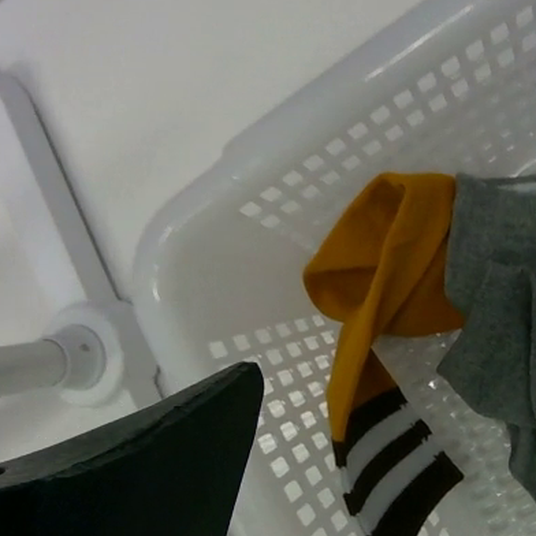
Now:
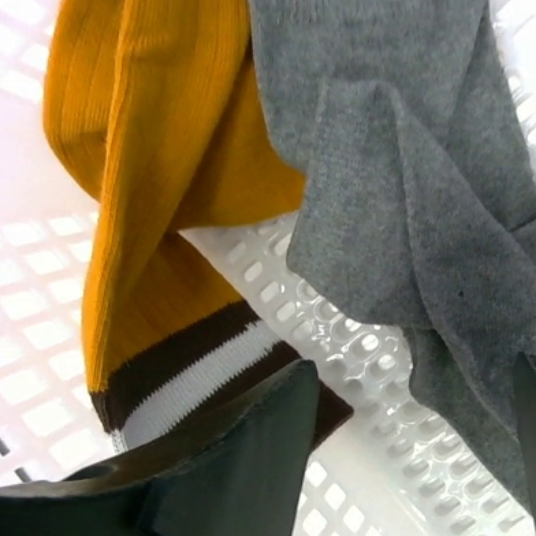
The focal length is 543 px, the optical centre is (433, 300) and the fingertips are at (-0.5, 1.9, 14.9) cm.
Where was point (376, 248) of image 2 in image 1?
[504, 369]
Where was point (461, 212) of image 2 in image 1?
out of view
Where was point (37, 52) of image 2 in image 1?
[320, 226]
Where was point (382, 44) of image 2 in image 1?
[524, 239]
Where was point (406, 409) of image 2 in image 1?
[498, 481]
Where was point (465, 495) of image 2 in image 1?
out of view
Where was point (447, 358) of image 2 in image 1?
out of view
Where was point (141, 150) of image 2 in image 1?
[382, 297]
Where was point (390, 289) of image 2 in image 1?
[510, 397]
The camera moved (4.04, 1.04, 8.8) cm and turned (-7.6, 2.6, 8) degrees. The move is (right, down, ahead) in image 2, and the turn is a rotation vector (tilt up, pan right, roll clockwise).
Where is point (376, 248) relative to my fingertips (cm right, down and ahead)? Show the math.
In image 1: (504, 369)
Lens distortion: small
Without the rotation = (504, 369) rotated by (7.6, -2.6, -8) degrees = (483, 288)
Disparity in x = 483 - 376 = 107 px
Pixels from centre = 483 - 433 = 50 px
Depth = (focal length * move right - pixels from centre * move ahead) / disparity = (543 * 4.04 - 50 * 8.8) / 107 = (2193.72 - 440) / 107 = 1753.72 / 107 = 16.4 cm
Right of the camera = (x - centre x) * depth / focal length = (376 - 433) * 16.4 / 543 = -1.7 cm
Down from the camera = (y - centre y) * depth / focal length = (248 - 300) * 16.4 / 543 = -1.6 cm
From the fingertips = (right, down, depth) - fingertips = (-1.7, -1.6, 16.4) - (-0.5, 1.9, 14.9) = (-1.2, -3.5, 1.5) cm
Between the fingers? no
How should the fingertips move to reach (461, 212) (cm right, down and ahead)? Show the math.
In image 1: out of view, so can't triangulate
Depth by eye ~ 15.8 cm
Right of the camera = (x - centre x) * depth / focal length = (461 - 433) * 15.8 / 543 = 0.8 cm
Down from the camera = (y - centre y) * depth / focal length = (212 - 300) * 15.8 / 543 = -2.6 cm
From the fingertips = (right, down, depth) - fingertips = (0.8, -2.6, 15.8) - (-0.5, 1.9, 14.9) = (1.3, -4.5, 0.9) cm
Between the fingers? no
